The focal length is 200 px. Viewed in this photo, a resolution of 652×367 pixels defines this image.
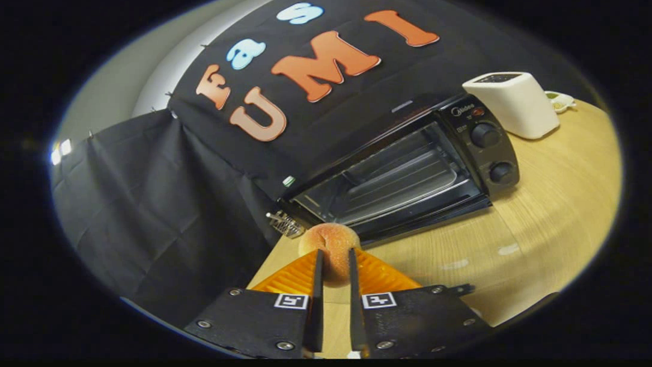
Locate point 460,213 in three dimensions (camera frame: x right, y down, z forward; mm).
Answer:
(206, 54, 248)

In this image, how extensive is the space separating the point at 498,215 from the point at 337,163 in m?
0.28

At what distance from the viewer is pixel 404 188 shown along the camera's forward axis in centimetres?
34.0

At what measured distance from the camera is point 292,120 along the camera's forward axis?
86.7cm

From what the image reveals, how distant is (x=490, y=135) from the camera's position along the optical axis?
177mm

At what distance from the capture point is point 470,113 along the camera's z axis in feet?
0.58

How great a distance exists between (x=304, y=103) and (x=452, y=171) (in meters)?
0.71

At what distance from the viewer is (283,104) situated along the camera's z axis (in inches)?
32.29

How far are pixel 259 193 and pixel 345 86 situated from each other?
931 mm

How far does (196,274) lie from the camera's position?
758 mm

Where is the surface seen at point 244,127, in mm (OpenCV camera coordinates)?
(-447, -344, 967)

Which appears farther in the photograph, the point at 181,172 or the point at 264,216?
the point at 264,216

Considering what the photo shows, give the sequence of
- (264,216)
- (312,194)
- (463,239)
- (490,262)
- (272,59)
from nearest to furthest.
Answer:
(490,262) < (463,239) < (312,194) < (272,59) < (264,216)

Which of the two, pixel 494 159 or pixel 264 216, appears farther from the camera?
pixel 264 216

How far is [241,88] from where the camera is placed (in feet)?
2.65

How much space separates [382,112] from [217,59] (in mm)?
902

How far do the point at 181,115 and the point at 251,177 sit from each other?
74.3 centimetres

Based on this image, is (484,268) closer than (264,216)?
Yes

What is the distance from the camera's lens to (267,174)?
3.803ft

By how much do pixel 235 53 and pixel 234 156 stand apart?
70.9 centimetres

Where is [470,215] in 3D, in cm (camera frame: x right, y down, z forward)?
(23.6, 6.0, 25.6)

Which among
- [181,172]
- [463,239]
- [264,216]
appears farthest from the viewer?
[264,216]

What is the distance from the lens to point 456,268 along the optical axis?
204mm
